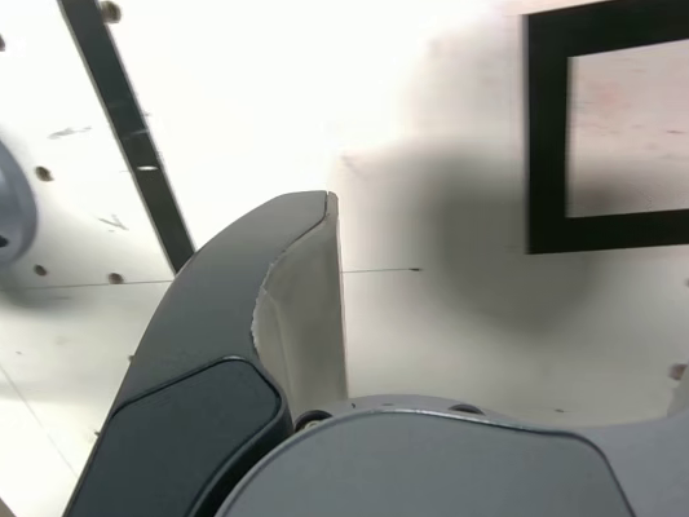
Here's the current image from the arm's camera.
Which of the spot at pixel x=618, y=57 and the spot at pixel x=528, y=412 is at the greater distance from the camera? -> spot at pixel x=528, y=412
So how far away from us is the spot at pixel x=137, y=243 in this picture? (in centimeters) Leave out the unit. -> 27.7
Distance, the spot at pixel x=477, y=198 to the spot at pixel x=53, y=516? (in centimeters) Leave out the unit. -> 49.9
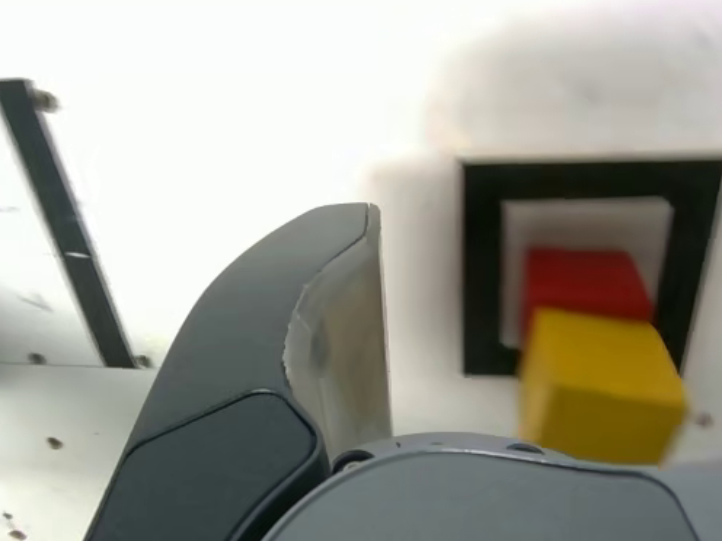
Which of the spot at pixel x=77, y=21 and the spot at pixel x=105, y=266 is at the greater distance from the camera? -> spot at pixel x=105, y=266
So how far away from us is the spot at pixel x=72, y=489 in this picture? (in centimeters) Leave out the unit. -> 36.9
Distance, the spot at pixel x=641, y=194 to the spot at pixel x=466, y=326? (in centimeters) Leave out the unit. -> 9.1
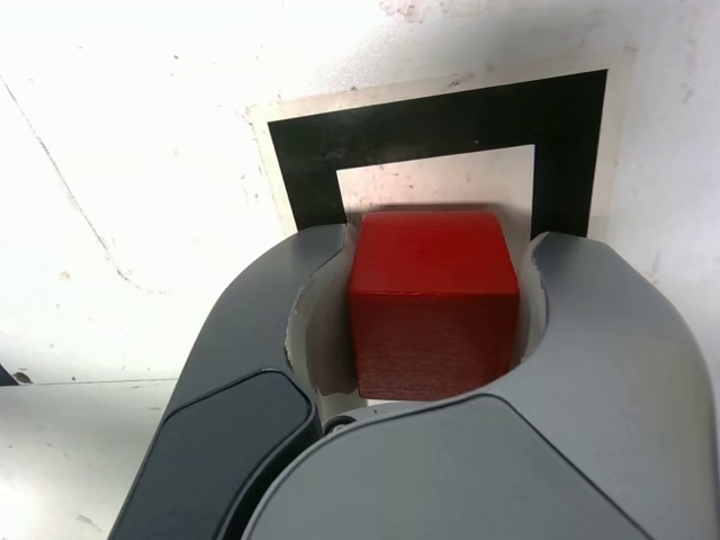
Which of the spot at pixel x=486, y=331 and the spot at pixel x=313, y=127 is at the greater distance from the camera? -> spot at pixel x=313, y=127
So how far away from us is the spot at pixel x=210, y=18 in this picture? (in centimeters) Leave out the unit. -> 12.0
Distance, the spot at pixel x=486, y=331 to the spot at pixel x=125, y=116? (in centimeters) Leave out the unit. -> 12.7
